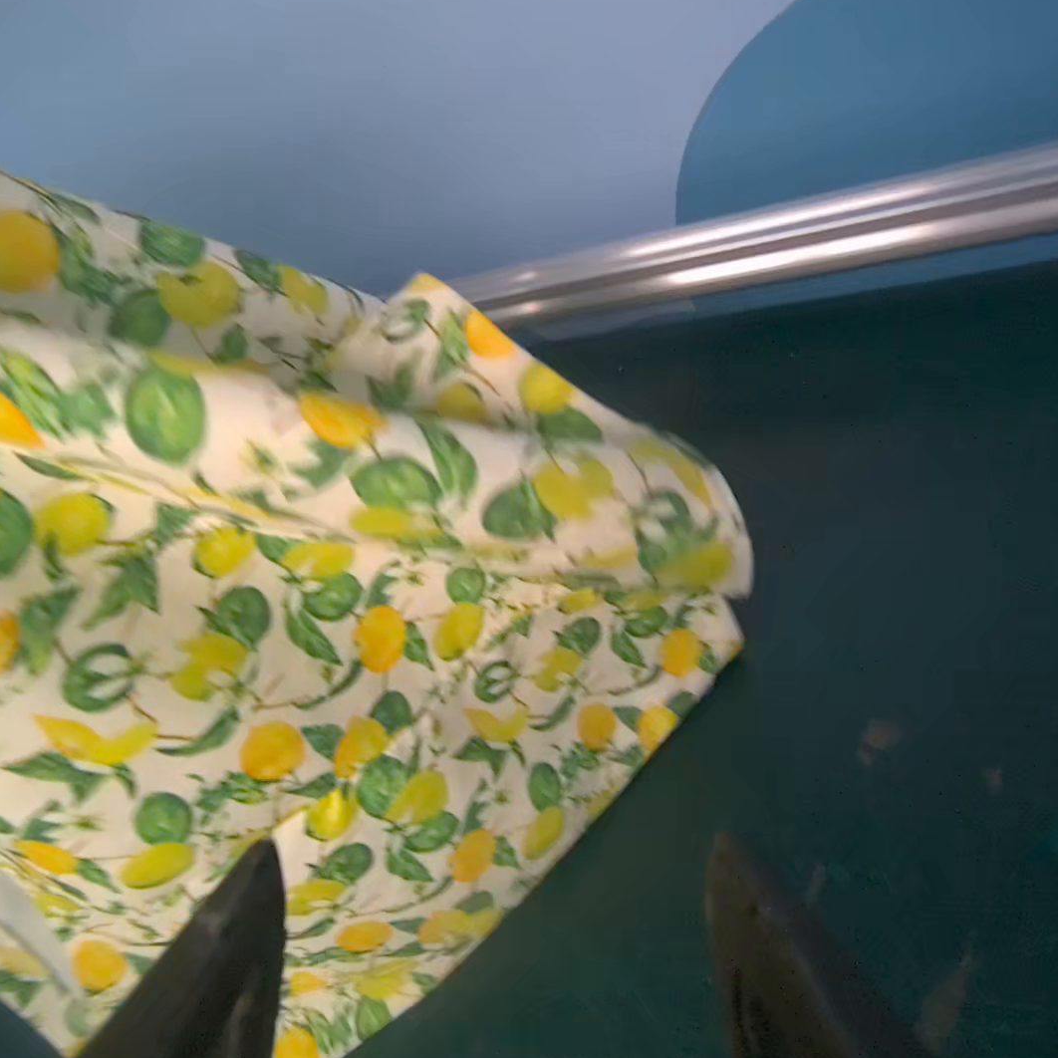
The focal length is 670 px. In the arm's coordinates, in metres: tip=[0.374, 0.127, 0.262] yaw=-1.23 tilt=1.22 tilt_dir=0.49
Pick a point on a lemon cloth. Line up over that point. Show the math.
Lemon cloth: pixel (94, 554)
Spot straight below the gripper: (709, 1037)
Offset right in the picture ≈ -0.119 m
Offset up in the picture ≈ 0.092 m
Picture right, in the arm's axes = (cos(yaw), sin(yaw)) = (cos(-1.23), sin(-1.23)) = (0.334, -0.942)
Picture up, in the arm's axes = (-sin(yaw), cos(yaw)) = (0.942, 0.334)
Move = offset right × picture right + offset up × picture up = -0.119 × (0.334, -0.942) + 0.092 × (0.942, 0.334) = (0.047, 0.143) m
Target = tip + move = (0.374, 0.127) + (0.047, 0.143) = (0.421, 0.270) m
Distance to move = √(0.047² + 0.143²) = 0.151 m
Lined up before the move (within 0.02 m)? 0.151 ≥ 0.02, so no
